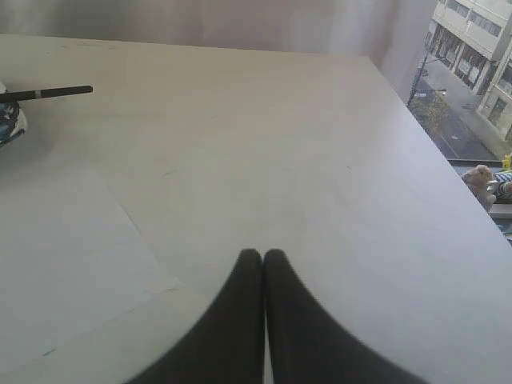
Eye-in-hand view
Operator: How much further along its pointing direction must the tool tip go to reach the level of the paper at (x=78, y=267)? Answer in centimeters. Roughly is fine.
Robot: Around 15 centimeters forward.
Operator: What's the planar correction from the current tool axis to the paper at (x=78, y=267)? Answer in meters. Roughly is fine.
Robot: Move the gripper 0.13 meters left and 0.09 meters down.
